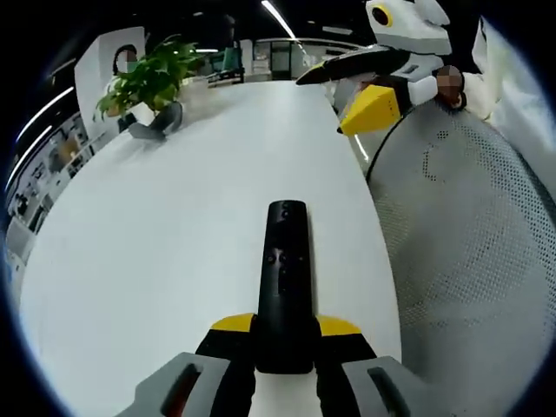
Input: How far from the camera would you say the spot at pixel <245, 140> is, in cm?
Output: 31.9 centimeters
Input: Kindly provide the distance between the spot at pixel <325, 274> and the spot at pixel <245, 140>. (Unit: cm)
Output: 28.6 centimeters
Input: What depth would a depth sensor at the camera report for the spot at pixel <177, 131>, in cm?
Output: 39.8 centimeters
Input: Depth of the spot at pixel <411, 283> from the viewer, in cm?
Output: 14.1 centimeters
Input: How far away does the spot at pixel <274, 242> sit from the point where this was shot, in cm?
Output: 14.0 centimeters
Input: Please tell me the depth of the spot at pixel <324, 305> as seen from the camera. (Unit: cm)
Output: 13.5 centimeters
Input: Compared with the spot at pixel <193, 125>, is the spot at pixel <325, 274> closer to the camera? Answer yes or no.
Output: yes
